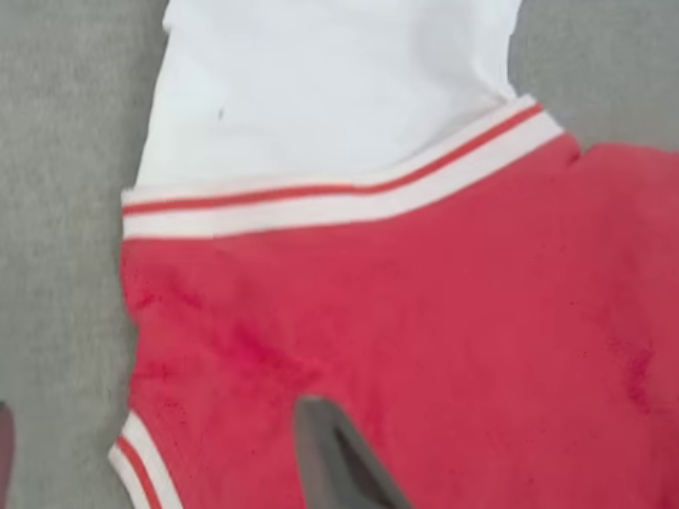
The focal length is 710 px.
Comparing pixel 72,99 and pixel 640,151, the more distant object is pixel 640,151.
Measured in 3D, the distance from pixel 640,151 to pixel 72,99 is 200 millimetres.
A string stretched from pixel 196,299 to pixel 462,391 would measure 96 millimetres.
